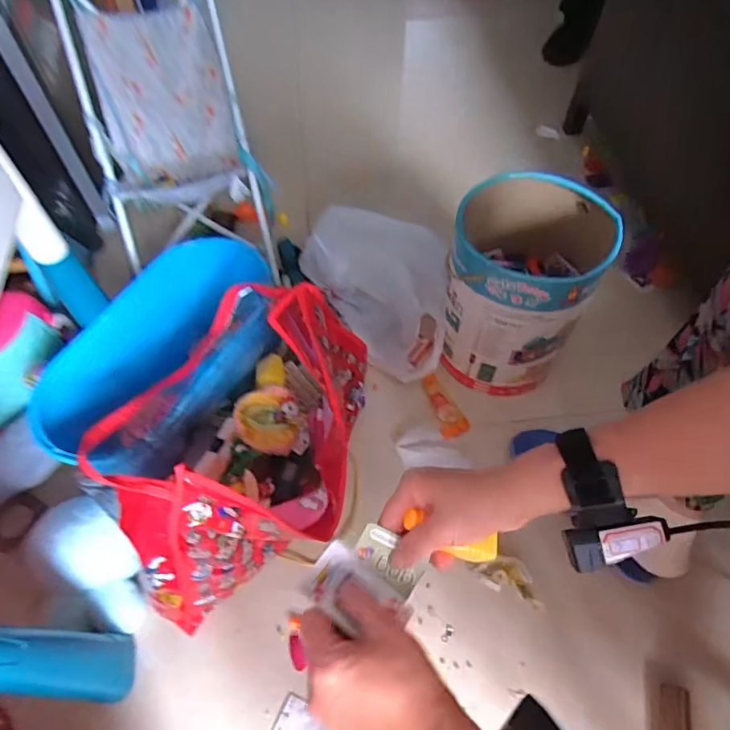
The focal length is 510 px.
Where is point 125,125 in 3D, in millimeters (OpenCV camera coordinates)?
(-439, -441, 933)

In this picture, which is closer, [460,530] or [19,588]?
[460,530]

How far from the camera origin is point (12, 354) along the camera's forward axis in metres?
0.74

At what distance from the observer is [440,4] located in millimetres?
1903

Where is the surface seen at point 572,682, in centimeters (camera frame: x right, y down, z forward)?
(27.3, 41.7, 66.8)

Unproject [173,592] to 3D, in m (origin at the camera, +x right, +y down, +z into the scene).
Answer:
(-0.229, 0.272, 0.607)

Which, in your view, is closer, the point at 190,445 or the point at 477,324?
the point at 190,445

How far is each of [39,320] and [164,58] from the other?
0.50m

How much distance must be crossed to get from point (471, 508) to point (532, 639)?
0.44 metres

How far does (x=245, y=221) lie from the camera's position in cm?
112.7

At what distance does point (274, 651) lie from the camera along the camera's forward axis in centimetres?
68.6

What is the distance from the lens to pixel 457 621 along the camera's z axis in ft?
2.28

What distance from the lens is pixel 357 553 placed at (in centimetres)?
42.2

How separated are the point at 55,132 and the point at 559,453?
933mm

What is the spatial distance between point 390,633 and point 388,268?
0.62 m

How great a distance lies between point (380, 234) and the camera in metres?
0.86

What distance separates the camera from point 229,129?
943mm

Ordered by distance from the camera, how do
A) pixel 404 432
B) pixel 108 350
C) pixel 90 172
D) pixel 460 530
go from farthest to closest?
pixel 90 172 > pixel 404 432 > pixel 108 350 > pixel 460 530

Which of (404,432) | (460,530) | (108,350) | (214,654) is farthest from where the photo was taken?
(404,432)

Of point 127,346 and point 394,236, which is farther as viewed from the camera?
point 394,236

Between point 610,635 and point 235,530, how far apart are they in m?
0.55

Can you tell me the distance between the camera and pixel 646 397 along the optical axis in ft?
1.88

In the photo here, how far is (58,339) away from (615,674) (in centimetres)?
95.0
